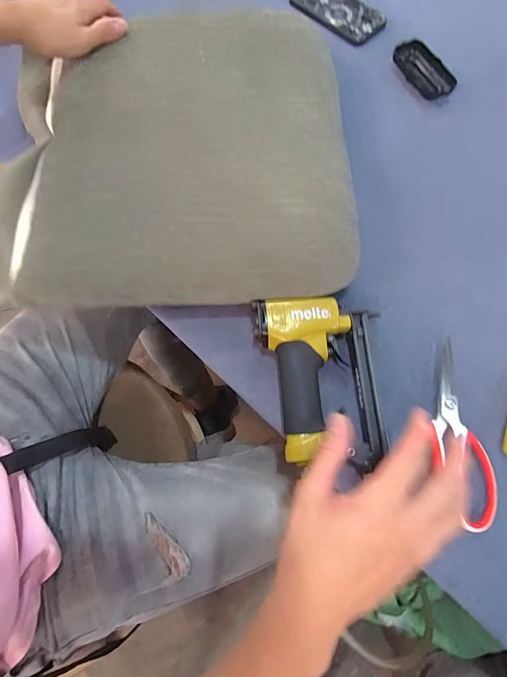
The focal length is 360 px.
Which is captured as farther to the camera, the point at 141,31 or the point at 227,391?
the point at 227,391

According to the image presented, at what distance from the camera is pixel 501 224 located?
1.477ft

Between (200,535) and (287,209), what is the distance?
0.370 metres

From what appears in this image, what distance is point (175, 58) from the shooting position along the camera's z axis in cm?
44.7

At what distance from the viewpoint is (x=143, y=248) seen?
1.204 feet

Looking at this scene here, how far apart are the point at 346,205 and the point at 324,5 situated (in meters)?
0.444

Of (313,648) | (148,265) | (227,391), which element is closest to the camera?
(313,648)

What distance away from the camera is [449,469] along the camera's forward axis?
10.83 inches

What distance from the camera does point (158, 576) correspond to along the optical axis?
413 mm

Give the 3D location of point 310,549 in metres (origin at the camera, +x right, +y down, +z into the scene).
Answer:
(0.040, 0.141, 0.253)

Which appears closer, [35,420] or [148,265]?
[148,265]

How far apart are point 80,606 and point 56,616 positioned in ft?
0.077

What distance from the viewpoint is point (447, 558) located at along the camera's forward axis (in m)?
0.367

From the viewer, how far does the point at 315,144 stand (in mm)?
404

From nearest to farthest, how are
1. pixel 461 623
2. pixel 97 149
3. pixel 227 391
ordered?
pixel 97 149
pixel 461 623
pixel 227 391

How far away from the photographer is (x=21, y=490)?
0.405m

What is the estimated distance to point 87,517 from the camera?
1.425 ft

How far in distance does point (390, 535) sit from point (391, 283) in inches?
11.09

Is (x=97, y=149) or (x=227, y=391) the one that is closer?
(x=97, y=149)

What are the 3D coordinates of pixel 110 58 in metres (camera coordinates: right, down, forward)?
(-0.190, -0.375, 0.457)

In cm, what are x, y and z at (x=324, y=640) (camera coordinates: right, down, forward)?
(4.7, 19.7, 25.0)

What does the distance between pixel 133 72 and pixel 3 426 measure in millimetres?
468

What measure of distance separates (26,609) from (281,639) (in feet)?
0.935
